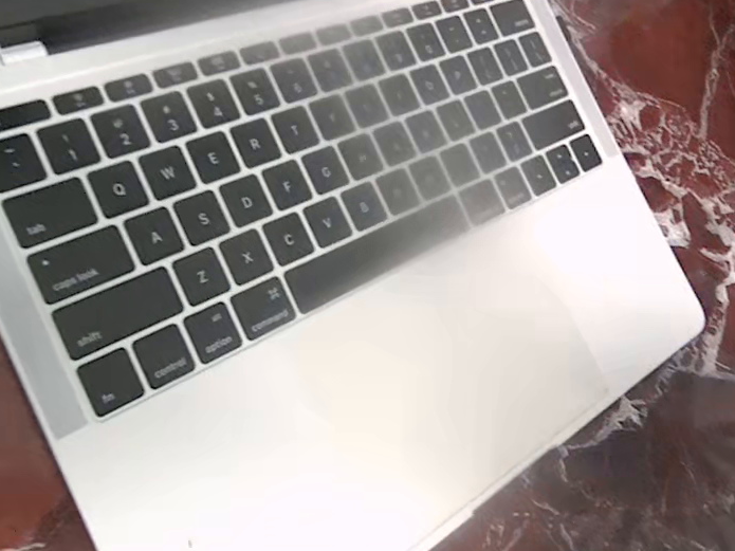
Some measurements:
**For this photo, is pixel (325, 74) or pixel (655, 223) closer to the camera?**
pixel (325, 74)

**Which has the lower depth value, pixel (631, 445) or pixel (255, 47)?**
pixel (255, 47)

**Which is the closer of the two, pixel (214, 392) or pixel (613, 88)?**
pixel (214, 392)

